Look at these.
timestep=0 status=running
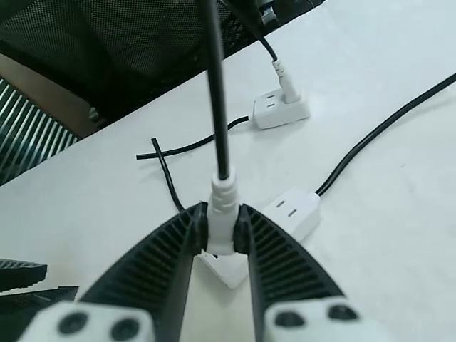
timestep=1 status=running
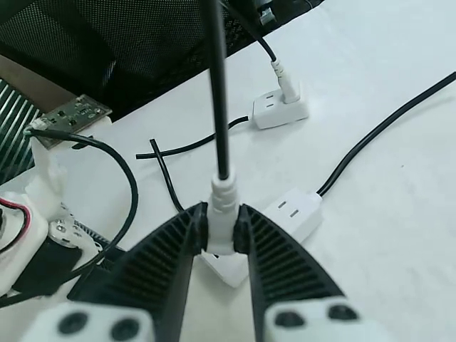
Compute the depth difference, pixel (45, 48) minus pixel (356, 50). 13.2 inches
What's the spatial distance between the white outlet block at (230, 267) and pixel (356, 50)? 9.6 inches
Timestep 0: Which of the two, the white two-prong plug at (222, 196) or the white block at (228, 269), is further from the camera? the white block
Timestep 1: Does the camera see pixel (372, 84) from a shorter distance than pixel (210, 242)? no
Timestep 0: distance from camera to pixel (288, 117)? 11.9 inches
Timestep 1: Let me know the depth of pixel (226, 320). 8.9 inches
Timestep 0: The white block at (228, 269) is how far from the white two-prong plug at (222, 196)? 4.8 inches
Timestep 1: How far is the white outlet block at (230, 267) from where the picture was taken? 9.1 inches
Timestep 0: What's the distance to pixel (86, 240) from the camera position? 14.0 inches
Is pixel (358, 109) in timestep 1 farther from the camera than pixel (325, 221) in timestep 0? yes
